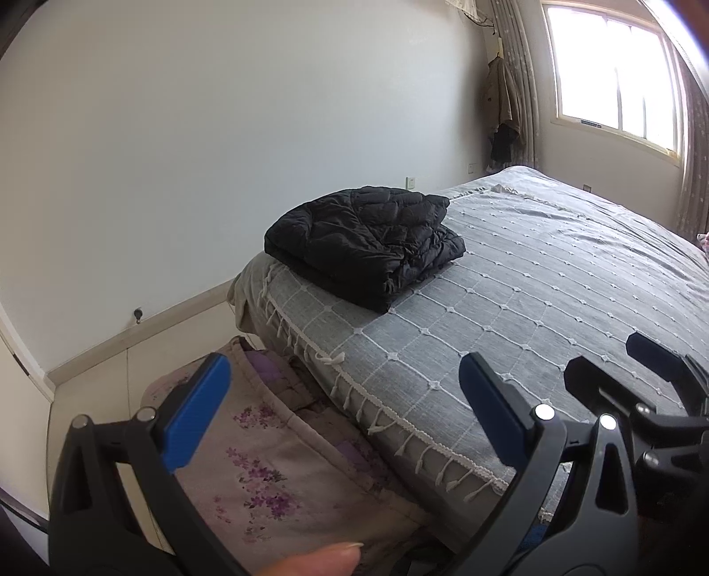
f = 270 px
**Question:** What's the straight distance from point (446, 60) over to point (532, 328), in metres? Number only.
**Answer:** 2.056

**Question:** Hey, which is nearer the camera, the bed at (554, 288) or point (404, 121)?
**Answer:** bed at (554, 288)

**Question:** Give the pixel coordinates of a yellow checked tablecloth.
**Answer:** no yellow checked tablecloth visible

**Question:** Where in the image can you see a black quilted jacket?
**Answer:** (365, 242)

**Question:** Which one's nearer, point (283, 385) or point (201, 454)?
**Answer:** point (201, 454)

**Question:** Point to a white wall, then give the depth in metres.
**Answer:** (199, 155), 0.935m

